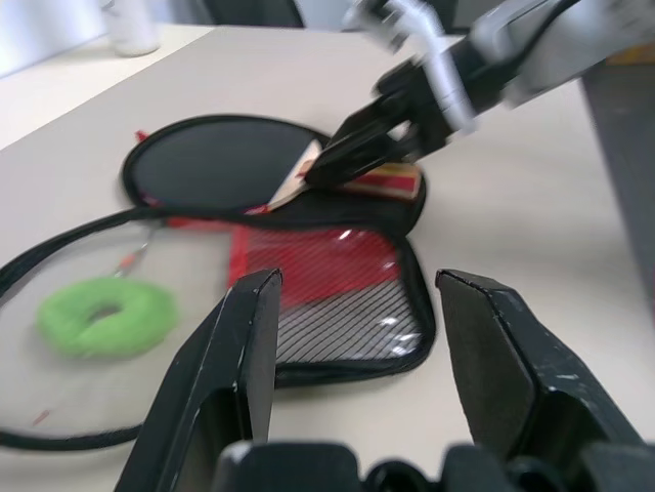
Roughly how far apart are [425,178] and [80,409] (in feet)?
0.908

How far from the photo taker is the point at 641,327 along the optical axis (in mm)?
228

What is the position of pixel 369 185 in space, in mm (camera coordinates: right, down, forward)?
(34, -49, 317)

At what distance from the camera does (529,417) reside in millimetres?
64

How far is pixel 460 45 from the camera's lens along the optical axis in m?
0.249

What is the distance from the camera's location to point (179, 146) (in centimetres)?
39.3

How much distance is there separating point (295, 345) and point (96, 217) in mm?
208

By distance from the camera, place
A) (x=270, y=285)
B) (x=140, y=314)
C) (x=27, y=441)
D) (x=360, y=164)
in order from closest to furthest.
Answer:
1. (x=270, y=285)
2. (x=27, y=441)
3. (x=140, y=314)
4. (x=360, y=164)

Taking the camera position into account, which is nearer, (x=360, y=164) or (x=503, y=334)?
(x=503, y=334)

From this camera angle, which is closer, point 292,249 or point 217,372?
point 217,372

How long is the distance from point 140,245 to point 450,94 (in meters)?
0.234

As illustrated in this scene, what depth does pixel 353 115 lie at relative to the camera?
309mm

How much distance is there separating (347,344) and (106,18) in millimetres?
712

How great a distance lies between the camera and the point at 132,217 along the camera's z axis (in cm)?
30.6

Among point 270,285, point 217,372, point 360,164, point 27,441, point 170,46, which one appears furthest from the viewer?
point 170,46

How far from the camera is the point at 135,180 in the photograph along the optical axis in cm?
34.9

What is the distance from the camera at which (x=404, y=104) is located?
0.867ft

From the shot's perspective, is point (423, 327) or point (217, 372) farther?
point (423, 327)

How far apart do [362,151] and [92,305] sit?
201mm

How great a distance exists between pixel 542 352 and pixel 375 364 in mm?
149

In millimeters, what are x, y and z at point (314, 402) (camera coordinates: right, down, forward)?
(-6, 77, 202)

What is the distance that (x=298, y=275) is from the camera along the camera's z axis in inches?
10.11

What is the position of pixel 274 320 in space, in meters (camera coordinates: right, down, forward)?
(-0.011, 0.016, 0.089)
